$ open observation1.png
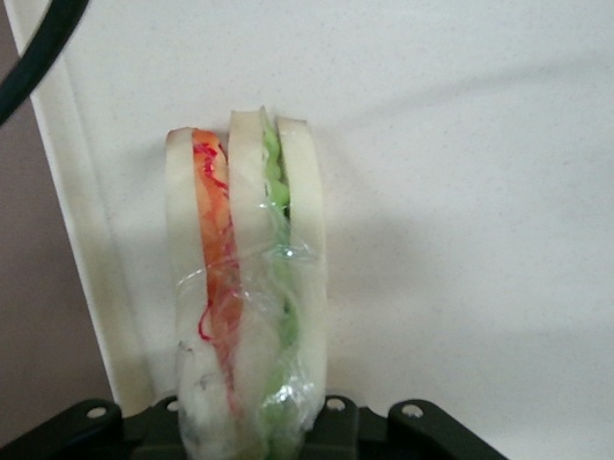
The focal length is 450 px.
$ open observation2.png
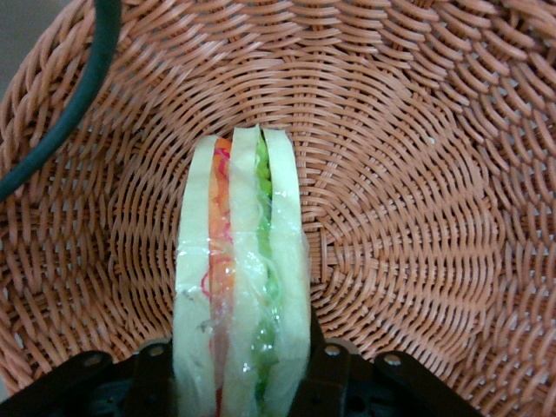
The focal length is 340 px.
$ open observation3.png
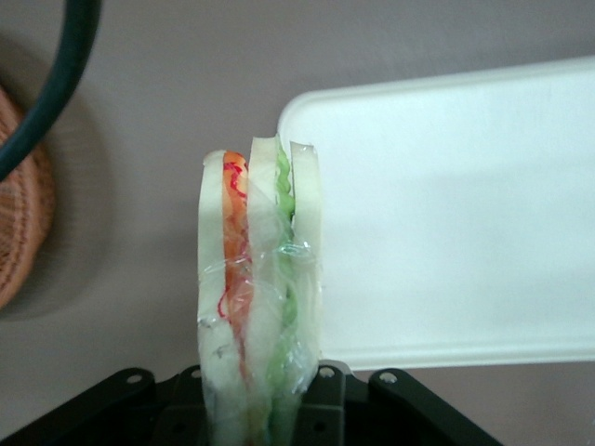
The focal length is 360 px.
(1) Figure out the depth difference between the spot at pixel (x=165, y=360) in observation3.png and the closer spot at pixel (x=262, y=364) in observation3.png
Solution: 28.3 centimetres more distance.
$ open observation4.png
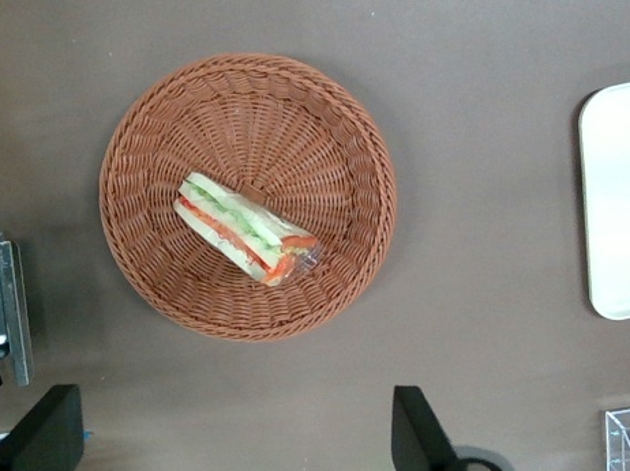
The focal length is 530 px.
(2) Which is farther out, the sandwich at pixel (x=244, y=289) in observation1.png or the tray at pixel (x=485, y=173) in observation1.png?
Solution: Looks like the tray.
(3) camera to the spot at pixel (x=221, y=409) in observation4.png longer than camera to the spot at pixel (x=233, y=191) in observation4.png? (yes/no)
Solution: yes
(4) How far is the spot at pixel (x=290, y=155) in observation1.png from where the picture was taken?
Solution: About 14.8 centimetres from the camera.
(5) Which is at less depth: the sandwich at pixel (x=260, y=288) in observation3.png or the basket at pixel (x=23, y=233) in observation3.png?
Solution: Should be the sandwich.
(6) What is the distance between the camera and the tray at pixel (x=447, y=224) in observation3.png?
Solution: About 32.8 centimetres from the camera.
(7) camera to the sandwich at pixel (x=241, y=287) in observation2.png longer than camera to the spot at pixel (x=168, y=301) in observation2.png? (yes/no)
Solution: no
